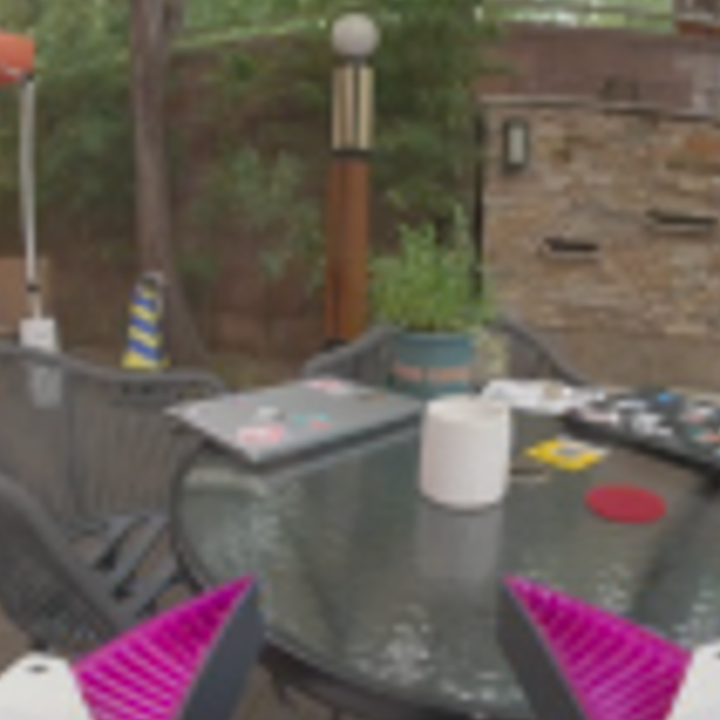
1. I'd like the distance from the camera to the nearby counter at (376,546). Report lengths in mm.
Roughly 523 mm from the viewpoint.
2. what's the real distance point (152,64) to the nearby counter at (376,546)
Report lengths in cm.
Somewhere around 380.3 cm.
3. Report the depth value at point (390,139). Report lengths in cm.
It's roughly 323.1 cm from the lens.
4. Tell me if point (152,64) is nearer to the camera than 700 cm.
Yep
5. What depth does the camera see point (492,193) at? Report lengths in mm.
That's 3367 mm.
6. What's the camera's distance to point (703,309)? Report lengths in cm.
Roughly 318.4 cm.
